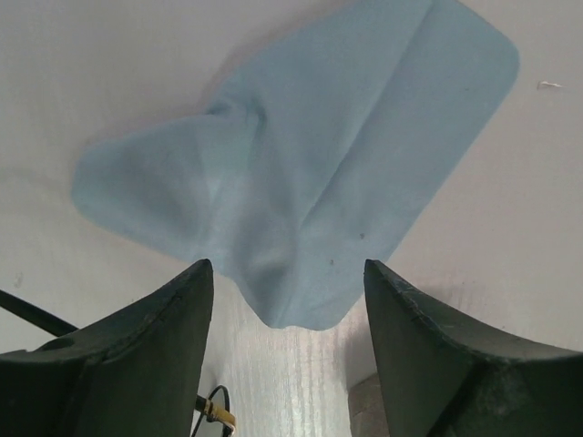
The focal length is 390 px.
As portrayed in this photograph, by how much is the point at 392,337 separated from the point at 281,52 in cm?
9.7

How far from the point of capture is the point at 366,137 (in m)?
0.145

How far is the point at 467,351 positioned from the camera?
0.202ft

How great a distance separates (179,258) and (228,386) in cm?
7.4

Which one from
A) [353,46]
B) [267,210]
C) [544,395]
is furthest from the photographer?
[267,210]

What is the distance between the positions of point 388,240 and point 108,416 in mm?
123

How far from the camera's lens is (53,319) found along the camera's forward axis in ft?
0.458

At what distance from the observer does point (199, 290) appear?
0.398ft

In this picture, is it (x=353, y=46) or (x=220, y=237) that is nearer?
(x=353, y=46)

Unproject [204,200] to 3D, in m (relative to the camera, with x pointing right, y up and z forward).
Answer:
(-0.034, 0.007, 0.153)

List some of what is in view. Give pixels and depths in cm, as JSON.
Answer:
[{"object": "light blue cloth", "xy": [304, 173], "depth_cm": 15.0}]

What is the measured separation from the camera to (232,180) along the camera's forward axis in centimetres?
15.0

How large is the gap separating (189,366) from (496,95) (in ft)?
0.448

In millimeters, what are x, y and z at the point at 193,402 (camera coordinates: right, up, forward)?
(-29, -55, 116)

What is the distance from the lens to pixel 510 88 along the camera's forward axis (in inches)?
5.48

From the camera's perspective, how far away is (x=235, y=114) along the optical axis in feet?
0.462

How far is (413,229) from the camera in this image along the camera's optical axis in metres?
0.160

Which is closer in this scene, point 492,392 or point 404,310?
point 492,392
